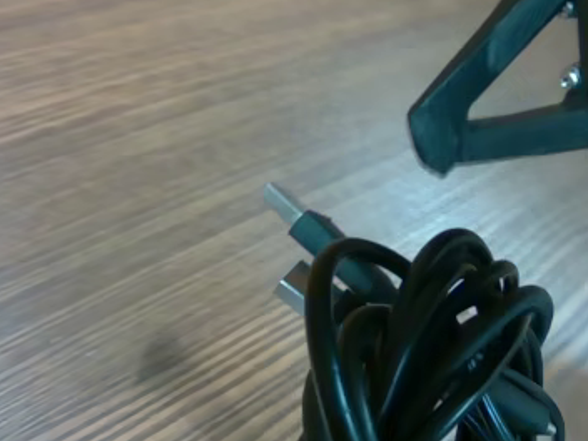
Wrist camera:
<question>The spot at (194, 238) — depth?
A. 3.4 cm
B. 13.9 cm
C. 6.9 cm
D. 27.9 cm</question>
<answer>D</answer>
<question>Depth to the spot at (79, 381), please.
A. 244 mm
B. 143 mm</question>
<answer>A</answer>
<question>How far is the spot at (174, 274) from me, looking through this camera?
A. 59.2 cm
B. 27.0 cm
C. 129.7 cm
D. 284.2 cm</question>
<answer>B</answer>
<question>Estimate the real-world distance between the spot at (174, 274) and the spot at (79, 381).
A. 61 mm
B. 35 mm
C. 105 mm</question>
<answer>A</answer>
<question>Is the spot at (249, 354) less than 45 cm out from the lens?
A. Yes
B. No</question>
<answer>A</answer>
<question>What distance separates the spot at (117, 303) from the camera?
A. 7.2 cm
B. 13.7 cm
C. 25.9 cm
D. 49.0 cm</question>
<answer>C</answer>
